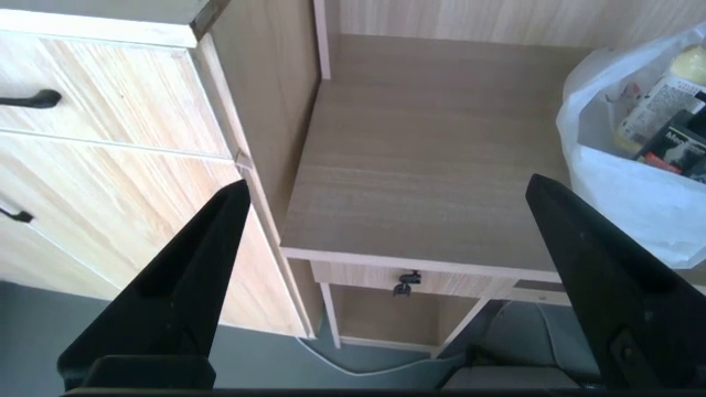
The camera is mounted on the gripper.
[request] Which one is more distant from the lens: the spot at (543,23) or the spot at (378,372)?
[reply] the spot at (378,372)
[request] Where along the depth axis is the spot at (660,363), counting from the camera?
[reply] 8 centimeters
[request] please estimate depth for the spot at (279,99)
[reply] 47 centimeters
[request] Seen from the camera, which is farther off, the spot at (61,277) or the spot at (340,223)?
[reply] the spot at (61,277)
[request] Can you tell how far the spot at (606,82) is from the camera?
[reply] 48 centimeters
